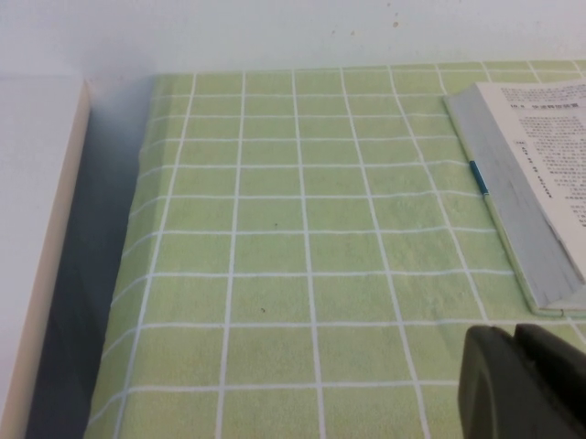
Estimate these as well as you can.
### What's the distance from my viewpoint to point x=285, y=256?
about 36.5 cm

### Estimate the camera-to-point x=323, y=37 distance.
about 55.6 cm

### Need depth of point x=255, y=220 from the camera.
about 39.2 cm

